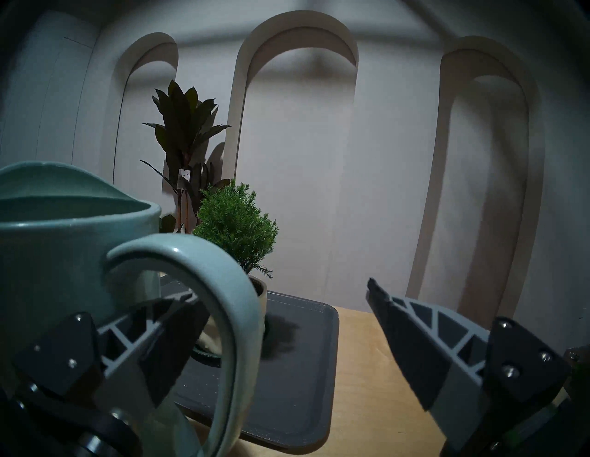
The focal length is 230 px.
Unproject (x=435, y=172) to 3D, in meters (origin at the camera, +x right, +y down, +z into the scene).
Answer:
(0.948, -0.361, 1.389)

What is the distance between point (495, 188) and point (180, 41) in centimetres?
254.0

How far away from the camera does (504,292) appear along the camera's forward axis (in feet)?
4.398

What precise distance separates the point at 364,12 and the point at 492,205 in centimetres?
153.6

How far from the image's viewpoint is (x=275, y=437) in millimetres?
170

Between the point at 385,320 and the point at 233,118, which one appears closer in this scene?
the point at 385,320

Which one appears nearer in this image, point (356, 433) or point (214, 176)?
point (356, 433)

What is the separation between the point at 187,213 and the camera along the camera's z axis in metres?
1.496

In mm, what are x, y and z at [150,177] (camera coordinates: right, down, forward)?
(-1215, -425, 1819)

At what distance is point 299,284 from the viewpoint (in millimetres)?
1644

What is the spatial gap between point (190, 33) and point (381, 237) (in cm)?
204.0

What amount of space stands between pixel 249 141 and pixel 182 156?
497mm

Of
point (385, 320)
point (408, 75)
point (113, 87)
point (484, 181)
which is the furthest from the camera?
point (113, 87)

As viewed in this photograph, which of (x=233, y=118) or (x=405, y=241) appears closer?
(x=405, y=241)

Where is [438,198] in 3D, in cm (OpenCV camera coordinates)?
(97.4, -19.2, 140.2)

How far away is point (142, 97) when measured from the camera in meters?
1.782

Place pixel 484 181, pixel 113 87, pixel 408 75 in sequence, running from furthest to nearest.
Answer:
pixel 113 87 → pixel 484 181 → pixel 408 75

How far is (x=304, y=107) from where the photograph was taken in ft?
4.946

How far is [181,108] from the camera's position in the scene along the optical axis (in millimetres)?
1187

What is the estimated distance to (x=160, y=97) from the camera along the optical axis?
3.771ft

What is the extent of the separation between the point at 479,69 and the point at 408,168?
0.989 meters

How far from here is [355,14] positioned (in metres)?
1.205

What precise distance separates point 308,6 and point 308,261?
1.773 m
